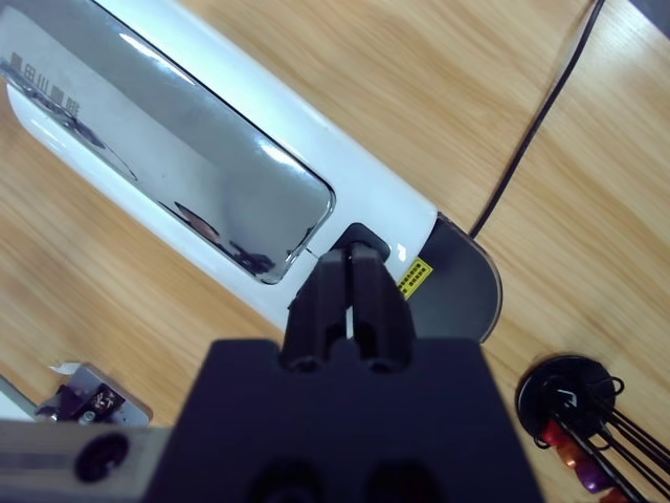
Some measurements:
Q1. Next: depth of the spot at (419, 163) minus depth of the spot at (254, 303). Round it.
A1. around 7 inches

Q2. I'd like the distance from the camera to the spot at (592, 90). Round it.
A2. around 12 inches

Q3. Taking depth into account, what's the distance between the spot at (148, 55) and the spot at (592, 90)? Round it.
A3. around 15 inches

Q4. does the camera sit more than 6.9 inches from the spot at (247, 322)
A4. yes

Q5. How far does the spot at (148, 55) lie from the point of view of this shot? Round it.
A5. around 5 inches

